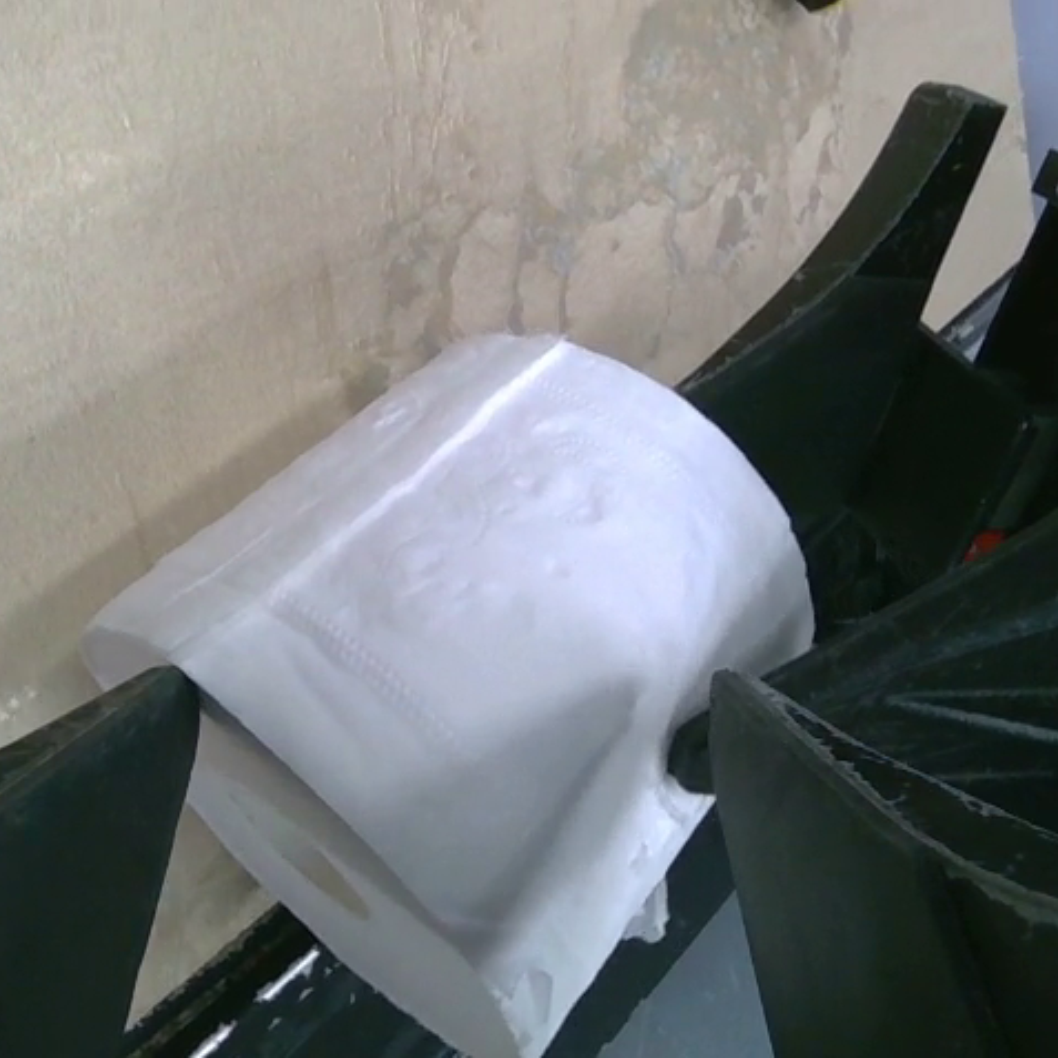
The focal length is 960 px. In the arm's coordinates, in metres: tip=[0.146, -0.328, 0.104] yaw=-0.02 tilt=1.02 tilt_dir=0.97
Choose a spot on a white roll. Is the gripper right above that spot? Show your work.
White roll: at (500, 571)
Going straight down, the gripper lands at: (450, 688)
Offset right in the image ≈ 0.012 m
Offset up in the image ≈ 0.017 m
Image right, in the arm's axes = (cos(yaw), sin(yaw)) = (cos(-0.02), sin(-0.02)) = (1.000, -0.020)
Image up, in the arm's axes = (-sin(yaw), cos(yaw)) = (0.020, 1.000)
Move = offset right × image right + offset up × image up = 0.012 × (1.000, -0.020) + 0.017 × (0.020, 1.000) = (0.012, 0.017) m
New position = tip + move = (0.146, -0.328) + (0.012, 0.017) = (0.158, -0.311) m
Distance to move = √(0.012² + 0.017²) = 0.021 m
Lined up (within 0.02 m)? 0.021 ≥ 0.02, so no
